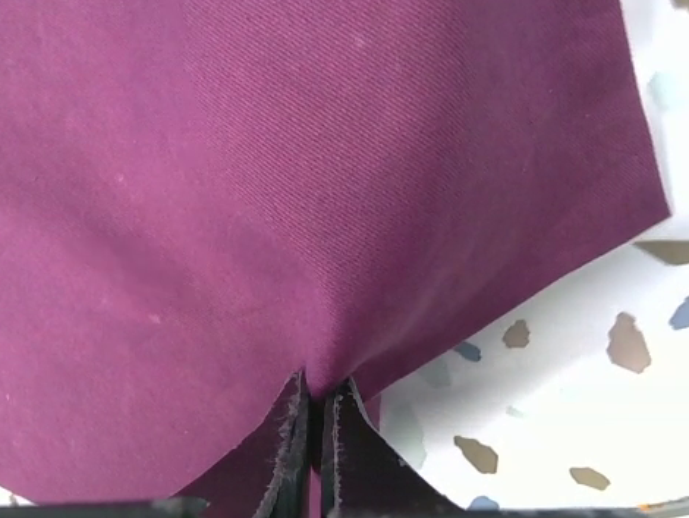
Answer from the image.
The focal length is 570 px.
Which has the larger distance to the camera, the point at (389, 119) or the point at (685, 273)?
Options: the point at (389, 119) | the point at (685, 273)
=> the point at (685, 273)
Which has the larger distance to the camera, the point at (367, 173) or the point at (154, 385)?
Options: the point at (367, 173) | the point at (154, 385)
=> the point at (154, 385)
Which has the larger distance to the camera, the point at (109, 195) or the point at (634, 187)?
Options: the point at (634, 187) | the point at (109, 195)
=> the point at (109, 195)
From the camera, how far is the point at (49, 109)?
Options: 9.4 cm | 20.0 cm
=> 20.0 cm
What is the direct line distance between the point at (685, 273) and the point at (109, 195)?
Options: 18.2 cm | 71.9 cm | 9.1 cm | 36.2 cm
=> 18.2 cm
